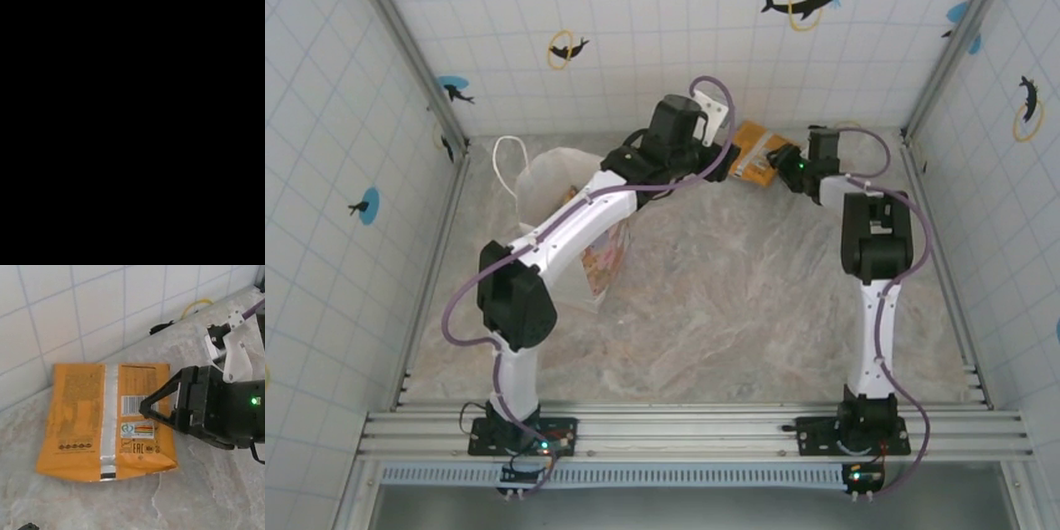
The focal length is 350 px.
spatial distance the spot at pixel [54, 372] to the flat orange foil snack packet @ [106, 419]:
4.5 inches
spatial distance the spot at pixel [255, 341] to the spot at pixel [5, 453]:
15.5 inches
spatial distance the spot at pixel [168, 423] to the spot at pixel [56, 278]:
8.4 inches
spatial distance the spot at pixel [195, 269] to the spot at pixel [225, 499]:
14.0 inches
